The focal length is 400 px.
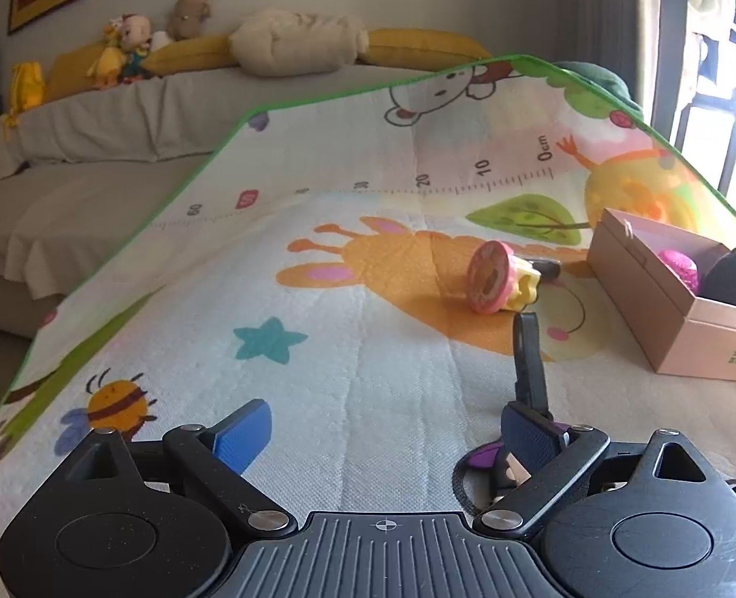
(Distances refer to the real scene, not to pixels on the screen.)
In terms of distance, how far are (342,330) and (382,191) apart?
396mm

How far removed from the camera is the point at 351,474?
0.557 ft

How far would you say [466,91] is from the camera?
629mm

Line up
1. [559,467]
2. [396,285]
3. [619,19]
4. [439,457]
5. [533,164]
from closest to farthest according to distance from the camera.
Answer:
[559,467]
[439,457]
[396,285]
[533,164]
[619,19]

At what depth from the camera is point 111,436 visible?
8.2 cm

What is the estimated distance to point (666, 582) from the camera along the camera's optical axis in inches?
1.34

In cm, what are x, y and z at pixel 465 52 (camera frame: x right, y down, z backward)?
(27.6, -72.1, -97.0)

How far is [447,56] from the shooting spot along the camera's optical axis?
97.5 centimetres

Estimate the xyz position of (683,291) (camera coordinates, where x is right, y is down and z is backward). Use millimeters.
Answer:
(226, -8, -220)

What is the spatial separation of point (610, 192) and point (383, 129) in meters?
0.408

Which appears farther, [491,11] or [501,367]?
[491,11]

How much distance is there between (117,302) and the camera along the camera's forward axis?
0.475m

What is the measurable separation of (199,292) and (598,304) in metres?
0.347

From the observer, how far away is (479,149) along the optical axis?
1.947ft

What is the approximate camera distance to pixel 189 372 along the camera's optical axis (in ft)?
0.692

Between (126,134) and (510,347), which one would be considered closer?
(510,347)

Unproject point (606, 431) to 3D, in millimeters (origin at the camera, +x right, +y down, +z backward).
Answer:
(142, 79, -197)

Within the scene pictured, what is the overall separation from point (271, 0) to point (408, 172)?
40.86 inches

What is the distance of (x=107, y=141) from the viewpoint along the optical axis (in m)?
1.128

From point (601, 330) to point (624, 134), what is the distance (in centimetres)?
40.5

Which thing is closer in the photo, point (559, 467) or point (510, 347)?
point (559, 467)

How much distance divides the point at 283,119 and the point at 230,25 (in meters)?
0.803

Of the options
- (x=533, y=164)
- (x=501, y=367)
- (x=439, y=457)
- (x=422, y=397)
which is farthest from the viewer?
(x=533, y=164)
